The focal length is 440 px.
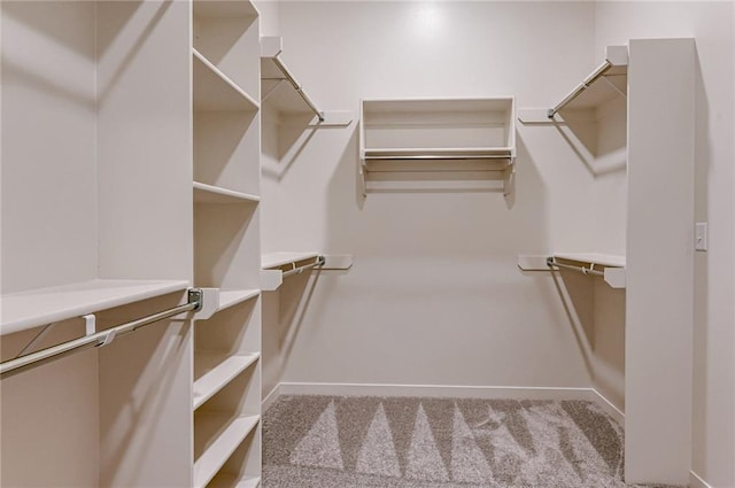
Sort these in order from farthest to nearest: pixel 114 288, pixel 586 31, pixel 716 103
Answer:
pixel 586 31 > pixel 716 103 > pixel 114 288

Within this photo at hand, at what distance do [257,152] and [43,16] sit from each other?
80 cm

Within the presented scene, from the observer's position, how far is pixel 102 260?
1278mm

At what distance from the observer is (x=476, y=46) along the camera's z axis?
2.87m

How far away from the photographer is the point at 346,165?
2.93 meters

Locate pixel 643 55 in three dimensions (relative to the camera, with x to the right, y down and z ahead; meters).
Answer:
(1.17, -0.80, 1.86)

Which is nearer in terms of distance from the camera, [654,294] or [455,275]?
[654,294]

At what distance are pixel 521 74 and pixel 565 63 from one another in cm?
28

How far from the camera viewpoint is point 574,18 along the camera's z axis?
282cm

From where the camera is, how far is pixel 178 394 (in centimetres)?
125

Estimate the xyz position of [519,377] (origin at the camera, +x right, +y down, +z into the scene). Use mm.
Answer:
(987, 864, 2848)

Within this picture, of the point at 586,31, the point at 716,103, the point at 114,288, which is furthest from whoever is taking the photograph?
the point at 586,31

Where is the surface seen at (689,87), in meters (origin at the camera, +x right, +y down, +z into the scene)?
(1.35, -0.66, 1.84)

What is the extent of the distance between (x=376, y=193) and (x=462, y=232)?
24.5 inches

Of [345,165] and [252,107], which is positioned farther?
[345,165]

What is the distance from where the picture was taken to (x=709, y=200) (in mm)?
1753

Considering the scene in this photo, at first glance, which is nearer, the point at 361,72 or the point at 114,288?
the point at 114,288

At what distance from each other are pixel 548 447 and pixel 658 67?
1.81 metres

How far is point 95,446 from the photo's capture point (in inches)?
49.1

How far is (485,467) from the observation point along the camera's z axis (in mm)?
1994

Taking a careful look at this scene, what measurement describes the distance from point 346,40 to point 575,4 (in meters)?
1.49

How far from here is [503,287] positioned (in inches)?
113

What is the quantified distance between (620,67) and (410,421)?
2.07 meters
